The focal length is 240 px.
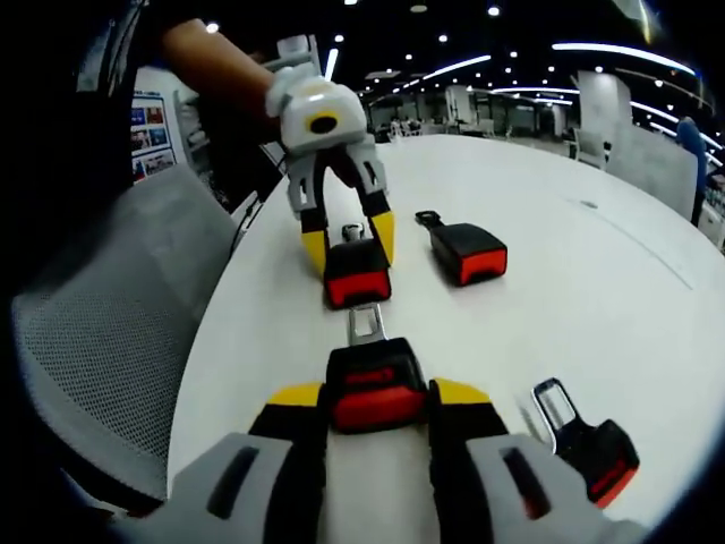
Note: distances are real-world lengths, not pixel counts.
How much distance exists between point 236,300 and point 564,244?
36.9 cm

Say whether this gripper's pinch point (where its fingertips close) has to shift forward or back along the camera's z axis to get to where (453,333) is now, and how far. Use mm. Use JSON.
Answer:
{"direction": "forward", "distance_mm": 25}

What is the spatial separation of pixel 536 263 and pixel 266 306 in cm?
25.9

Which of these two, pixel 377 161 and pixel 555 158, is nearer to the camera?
pixel 377 161

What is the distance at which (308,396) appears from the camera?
0.295ft

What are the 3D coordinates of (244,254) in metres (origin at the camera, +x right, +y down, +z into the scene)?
(-0.184, -0.034, 0.314)

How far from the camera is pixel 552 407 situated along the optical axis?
90mm

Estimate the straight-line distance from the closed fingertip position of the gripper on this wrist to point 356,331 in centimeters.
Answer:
4.6

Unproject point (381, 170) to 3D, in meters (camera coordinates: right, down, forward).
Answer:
(0.010, -0.101, 0.211)

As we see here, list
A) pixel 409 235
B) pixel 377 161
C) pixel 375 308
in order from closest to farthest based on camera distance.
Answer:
pixel 375 308
pixel 377 161
pixel 409 235

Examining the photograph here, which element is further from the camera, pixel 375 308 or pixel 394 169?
pixel 394 169

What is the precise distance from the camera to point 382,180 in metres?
0.212

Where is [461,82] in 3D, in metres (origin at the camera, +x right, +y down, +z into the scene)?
(2.195, -4.719, 4.015)

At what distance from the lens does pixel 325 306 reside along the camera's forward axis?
7.66 inches

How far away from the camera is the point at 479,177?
435 mm

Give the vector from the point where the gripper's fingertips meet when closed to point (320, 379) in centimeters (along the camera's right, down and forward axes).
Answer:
(-3.6, 0.2, 1.4)

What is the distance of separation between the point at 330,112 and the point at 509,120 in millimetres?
6074

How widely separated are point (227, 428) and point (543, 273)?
0.909 feet

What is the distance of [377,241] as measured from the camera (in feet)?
0.713

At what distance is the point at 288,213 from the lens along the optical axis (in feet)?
1.388

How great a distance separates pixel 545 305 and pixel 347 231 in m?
0.230

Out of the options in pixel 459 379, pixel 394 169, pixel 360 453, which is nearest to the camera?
pixel 360 453

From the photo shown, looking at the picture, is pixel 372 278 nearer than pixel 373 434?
No

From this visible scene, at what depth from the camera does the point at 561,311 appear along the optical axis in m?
0.140

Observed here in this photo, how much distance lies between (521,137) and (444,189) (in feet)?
18.894

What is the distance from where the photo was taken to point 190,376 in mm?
147

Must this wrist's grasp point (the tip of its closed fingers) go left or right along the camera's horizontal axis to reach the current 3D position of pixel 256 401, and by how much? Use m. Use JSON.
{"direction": "left", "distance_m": 0.078}
